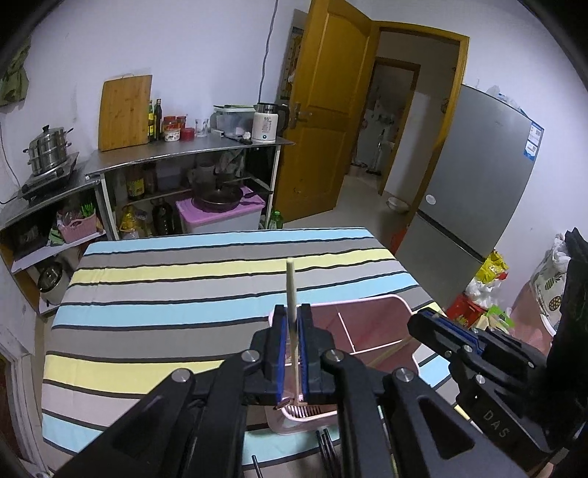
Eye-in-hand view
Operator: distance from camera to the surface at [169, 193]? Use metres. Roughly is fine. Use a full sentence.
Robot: From the look of it, the surface at [169, 193] is 1.2 metres from the camera.
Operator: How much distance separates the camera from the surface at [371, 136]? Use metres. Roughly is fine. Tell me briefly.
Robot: The surface at [371, 136] is at a depth of 3.3 metres.
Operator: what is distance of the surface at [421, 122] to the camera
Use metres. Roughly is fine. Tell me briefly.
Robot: The surface at [421, 122] sits 2.1 metres from the camera.
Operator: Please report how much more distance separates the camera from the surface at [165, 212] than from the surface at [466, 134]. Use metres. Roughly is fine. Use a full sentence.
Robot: The surface at [165, 212] is farther from the camera than the surface at [466, 134] by 0.6 metres.
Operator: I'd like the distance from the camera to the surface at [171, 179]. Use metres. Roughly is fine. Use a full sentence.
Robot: The camera is separated from the surface at [171, 179] by 1.2 metres.
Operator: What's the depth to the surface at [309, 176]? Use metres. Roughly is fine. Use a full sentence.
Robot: In camera coordinates, the surface at [309, 176] has a depth of 1.7 metres.
